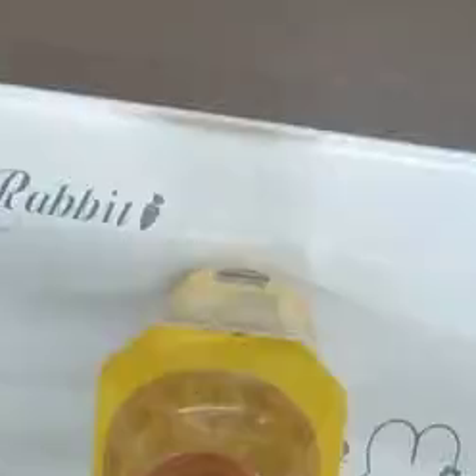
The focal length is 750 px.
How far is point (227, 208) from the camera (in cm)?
32.7
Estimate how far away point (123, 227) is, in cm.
33.1
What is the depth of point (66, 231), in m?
0.333
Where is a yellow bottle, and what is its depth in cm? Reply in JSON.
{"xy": [217, 405], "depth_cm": 16.0}
